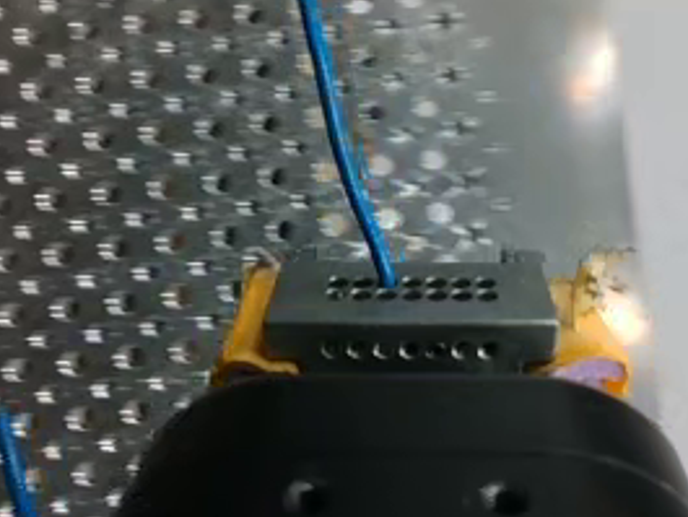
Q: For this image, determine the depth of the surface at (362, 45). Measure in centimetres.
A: 28.8
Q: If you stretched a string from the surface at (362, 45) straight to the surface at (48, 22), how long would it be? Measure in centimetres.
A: 11.4
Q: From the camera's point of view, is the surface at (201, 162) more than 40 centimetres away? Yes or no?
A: no
